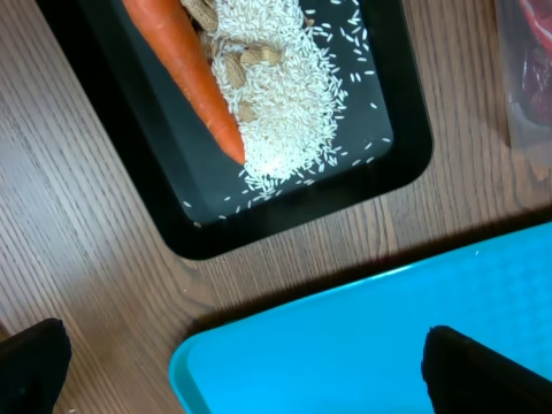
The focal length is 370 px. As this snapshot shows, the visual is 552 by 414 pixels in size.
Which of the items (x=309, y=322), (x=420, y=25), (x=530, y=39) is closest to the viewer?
(x=530, y=39)

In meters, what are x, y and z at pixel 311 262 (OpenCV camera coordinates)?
(0.028, 0.046, 0.312)

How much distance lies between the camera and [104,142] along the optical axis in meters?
0.265

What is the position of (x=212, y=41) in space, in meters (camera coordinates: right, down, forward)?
(-0.041, -0.104, 0.233)

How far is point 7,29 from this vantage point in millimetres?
234

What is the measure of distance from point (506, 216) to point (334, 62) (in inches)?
7.39

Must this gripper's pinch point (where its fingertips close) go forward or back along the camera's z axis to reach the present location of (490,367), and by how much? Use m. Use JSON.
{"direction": "back", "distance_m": 0.020}

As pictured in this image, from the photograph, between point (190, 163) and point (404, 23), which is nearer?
point (404, 23)

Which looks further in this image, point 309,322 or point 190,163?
point 309,322

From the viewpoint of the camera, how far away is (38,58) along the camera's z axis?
242 mm

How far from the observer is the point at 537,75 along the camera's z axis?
24.1 cm

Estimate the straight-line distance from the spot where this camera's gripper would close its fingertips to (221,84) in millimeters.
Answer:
185

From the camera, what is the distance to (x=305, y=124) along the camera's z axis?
0.861ft

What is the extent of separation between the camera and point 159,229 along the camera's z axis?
249mm

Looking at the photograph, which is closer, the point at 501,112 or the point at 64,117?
the point at 64,117

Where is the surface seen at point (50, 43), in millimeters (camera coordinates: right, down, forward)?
(-152, -111, 239)

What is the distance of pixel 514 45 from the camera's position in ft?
0.821

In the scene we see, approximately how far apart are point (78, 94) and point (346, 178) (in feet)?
0.660

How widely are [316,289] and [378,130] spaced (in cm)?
13.9

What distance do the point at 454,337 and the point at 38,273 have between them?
31.9cm

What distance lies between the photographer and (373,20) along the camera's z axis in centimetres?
24.4

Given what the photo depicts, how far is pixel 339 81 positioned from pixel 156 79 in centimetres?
12.5

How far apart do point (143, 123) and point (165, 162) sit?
3.1 cm

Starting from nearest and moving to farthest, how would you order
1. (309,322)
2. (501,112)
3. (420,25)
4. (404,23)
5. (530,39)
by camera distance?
(404,23) → (530,39) → (420,25) → (501,112) → (309,322)

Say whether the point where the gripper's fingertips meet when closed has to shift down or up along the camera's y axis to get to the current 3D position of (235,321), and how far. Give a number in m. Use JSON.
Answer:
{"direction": "down", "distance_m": 0.066}

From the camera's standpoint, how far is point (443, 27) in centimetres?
25.7

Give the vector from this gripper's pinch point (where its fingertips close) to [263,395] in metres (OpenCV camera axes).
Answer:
(-0.004, 0.145, 0.259)
